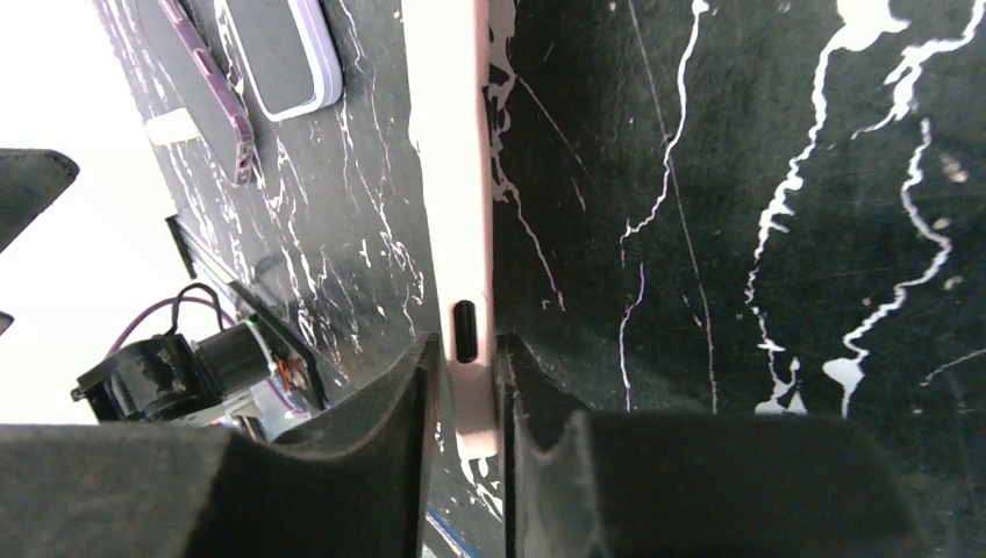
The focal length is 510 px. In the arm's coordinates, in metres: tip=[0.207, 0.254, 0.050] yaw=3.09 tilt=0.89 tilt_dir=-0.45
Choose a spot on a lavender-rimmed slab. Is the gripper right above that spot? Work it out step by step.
Lavender-rimmed slab: pixel (279, 52)
Going straight down, the gripper lands at: (548, 298)
Error right in the image ~ -0.147 m
Error up in the image ~ 0.062 m
Image right, in the arm's axes = (cos(yaw), sin(yaw)) = (cos(3.09), sin(3.09)) = (-0.999, 0.052)
Image up, in the arm's axes = (-sin(yaw), cos(yaw)) = (-0.052, -0.999)
Move = error right * image right + error up * image up = -0.147 * (-0.999, 0.052) + 0.062 * (-0.052, -0.999) = (0.144, -0.070) m
Goal = tip + move = (0.207, 0.254) + (0.144, -0.070) = (0.351, 0.184) m
Length of the move = sqrt(0.144**2 + (-0.070)**2) = 0.160 m
Lined up (within 0.02 m)? 0.160 >= 0.02, so no
